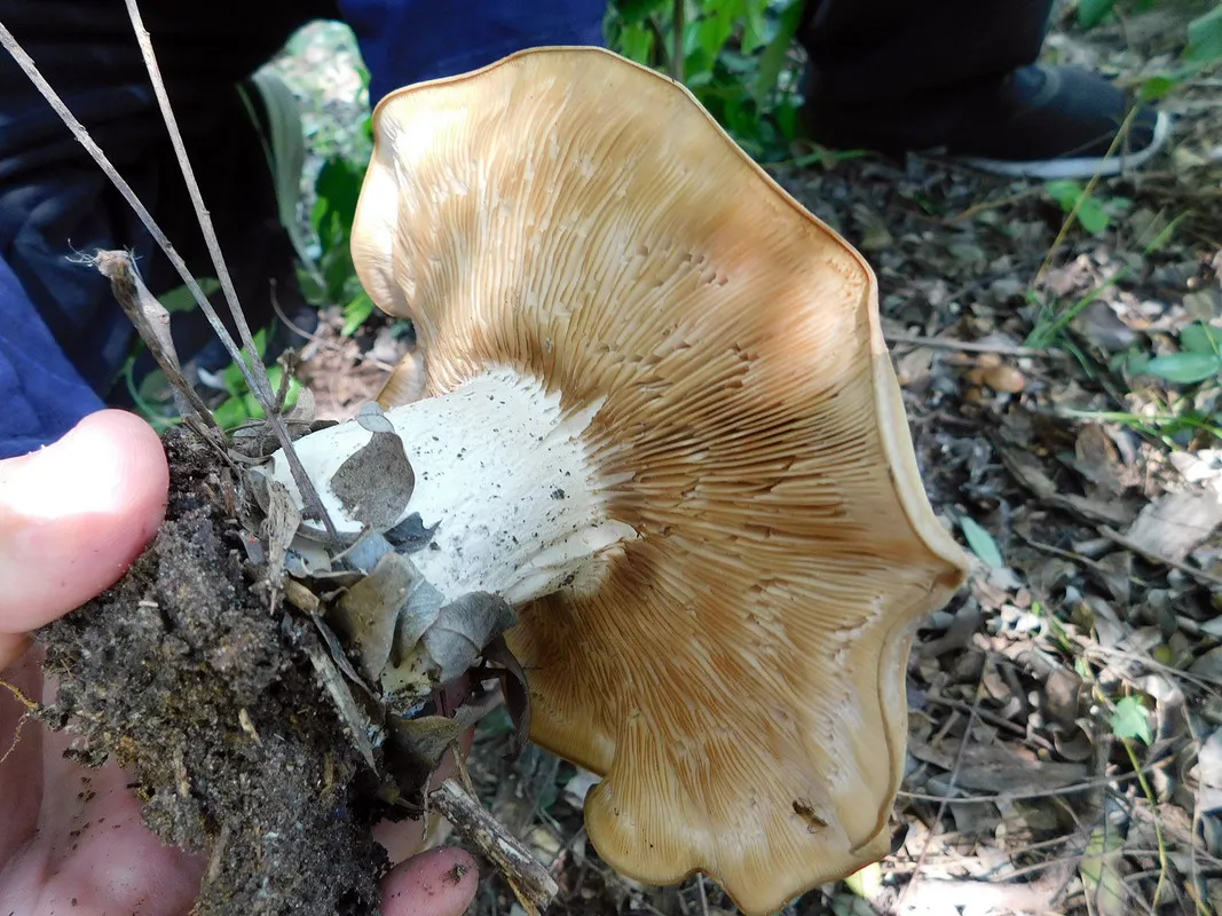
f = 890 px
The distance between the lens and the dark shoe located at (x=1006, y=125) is 50 centimeters.
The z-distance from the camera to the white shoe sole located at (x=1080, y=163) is 50 centimeters.
